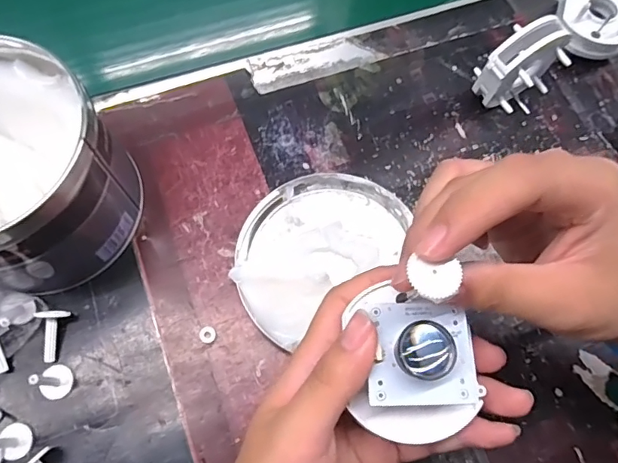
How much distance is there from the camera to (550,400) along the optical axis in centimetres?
31.3

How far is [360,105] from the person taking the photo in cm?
38.5

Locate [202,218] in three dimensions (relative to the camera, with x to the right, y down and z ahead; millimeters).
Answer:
(-76, -9, 349)

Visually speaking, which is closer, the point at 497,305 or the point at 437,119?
the point at 497,305

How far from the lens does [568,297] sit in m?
0.20

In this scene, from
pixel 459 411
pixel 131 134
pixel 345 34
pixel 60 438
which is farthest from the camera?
pixel 345 34

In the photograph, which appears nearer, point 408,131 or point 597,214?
point 597,214

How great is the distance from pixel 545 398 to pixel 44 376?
12.51 inches

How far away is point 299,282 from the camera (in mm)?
302

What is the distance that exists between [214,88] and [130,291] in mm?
173

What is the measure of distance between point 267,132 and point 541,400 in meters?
0.27

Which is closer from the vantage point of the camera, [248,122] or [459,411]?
[459,411]

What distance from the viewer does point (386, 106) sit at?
0.39 m

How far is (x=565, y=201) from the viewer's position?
0.601 feet

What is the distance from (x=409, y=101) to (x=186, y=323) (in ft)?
0.78

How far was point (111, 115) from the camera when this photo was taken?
1.232ft

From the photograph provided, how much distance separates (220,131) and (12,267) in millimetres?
171

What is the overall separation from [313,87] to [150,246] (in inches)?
6.98

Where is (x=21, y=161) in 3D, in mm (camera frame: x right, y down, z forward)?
(-179, -44, 305)

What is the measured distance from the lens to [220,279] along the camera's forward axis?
336mm

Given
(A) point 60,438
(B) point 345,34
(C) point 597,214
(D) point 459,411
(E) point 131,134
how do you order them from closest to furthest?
(C) point 597,214, (D) point 459,411, (A) point 60,438, (E) point 131,134, (B) point 345,34

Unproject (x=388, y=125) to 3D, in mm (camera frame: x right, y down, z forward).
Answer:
(62, -82, 380)

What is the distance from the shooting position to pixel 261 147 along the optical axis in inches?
14.65
